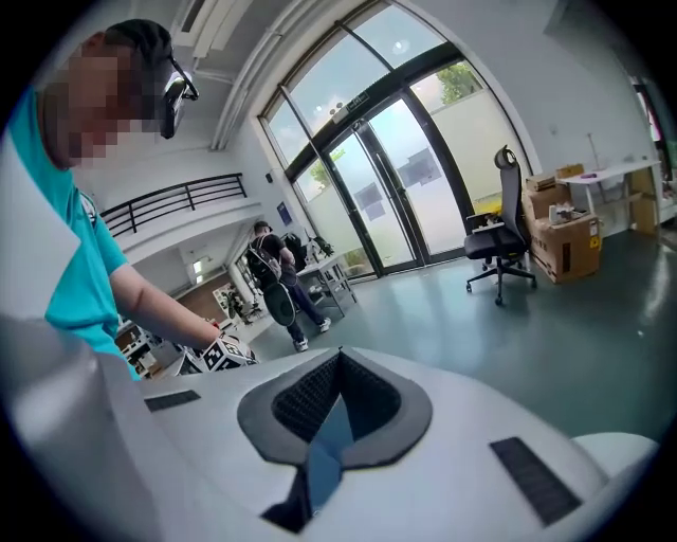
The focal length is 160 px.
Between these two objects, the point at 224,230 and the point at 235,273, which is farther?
the point at 235,273

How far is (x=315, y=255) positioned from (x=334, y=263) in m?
0.435

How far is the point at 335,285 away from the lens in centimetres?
221.9

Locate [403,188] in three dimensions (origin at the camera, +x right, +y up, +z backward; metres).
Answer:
(0.911, 1.151, -2.034)

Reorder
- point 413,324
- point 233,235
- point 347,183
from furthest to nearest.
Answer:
point 233,235
point 347,183
point 413,324

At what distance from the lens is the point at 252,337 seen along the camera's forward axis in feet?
11.292

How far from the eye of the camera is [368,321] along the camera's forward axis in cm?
181.0

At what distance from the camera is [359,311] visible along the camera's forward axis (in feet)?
7.000

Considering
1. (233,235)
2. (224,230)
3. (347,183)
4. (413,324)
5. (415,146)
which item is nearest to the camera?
(413,324)

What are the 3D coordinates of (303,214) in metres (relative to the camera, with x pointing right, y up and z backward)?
(-0.726, 1.138, -3.111)

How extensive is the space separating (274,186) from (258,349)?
319.9 cm

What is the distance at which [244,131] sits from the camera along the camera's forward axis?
276.2 centimetres

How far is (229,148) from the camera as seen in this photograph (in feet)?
10.877

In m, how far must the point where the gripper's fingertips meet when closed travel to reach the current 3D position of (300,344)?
2.030

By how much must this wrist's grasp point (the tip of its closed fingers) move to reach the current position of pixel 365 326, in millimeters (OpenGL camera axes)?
(308, -583, -1644)

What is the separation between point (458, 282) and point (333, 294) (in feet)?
4.997

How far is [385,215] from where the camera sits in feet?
7.781

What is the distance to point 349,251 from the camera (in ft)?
10.051

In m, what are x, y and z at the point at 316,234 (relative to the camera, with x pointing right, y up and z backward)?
(-0.458, 0.747, -3.263)

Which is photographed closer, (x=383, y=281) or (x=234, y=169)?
(x=383, y=281)

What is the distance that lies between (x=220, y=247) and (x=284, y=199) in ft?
10.938

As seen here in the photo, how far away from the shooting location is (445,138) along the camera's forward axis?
4.701 ft

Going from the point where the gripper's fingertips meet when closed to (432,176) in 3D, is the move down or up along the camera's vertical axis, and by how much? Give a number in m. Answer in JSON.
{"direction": "up", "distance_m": 1.292}

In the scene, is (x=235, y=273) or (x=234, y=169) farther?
(x=235, y=273)

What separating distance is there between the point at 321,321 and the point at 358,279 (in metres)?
1.381

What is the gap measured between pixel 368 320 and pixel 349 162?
7.769ft

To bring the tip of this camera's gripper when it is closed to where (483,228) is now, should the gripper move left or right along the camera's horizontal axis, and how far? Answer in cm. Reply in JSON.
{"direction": "right", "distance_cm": 105.1}
